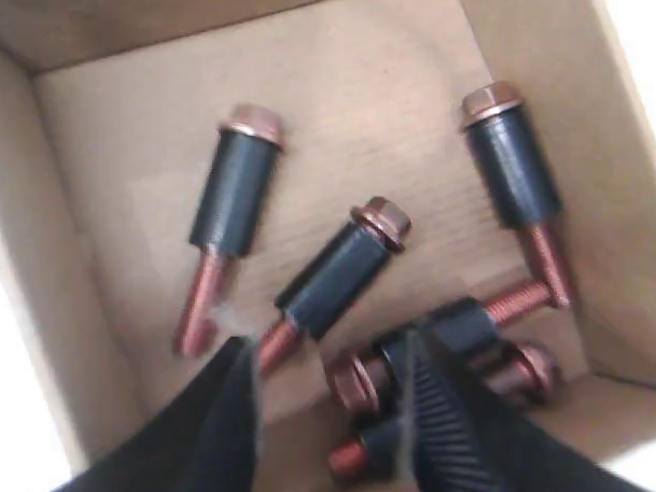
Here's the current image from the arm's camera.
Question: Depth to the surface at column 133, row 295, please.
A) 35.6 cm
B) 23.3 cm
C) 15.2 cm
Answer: C

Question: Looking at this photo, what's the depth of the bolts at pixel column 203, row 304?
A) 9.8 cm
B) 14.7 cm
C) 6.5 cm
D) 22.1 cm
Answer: B

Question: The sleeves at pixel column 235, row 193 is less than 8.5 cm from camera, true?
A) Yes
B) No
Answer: B

